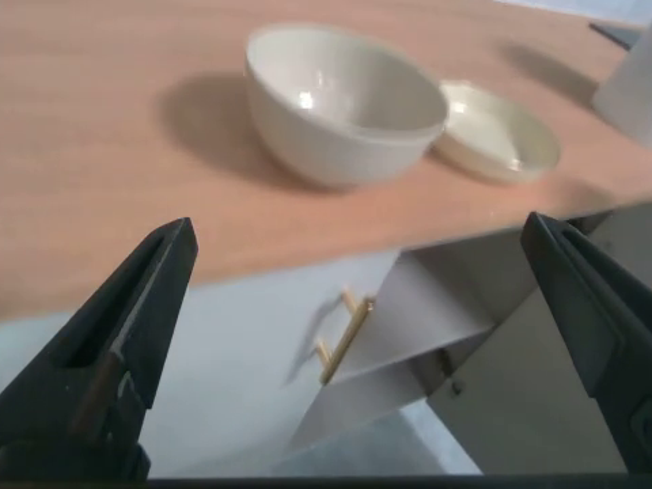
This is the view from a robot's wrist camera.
Question: Depth check: which is nearer the camera, the surface at (208, 57) or the surface at (554, 458)?
Answer: The surface at (208, 57) is nearer.

Question: Give an estimate of the distance between the surface at (554, 458) and the surface at (463, 196). (Unit: meters)
Answer: Close to 0.65 m.

Question: Judging by depth only, is the surface at (527, 188) nearer to the viewer than the surface at (349, 390)?
Answer: yes

Question: What depth would a depth sensor at the camera report for the surface at (235, 159)? (Unit: meters)
Answer: I'd say 0.27 m.

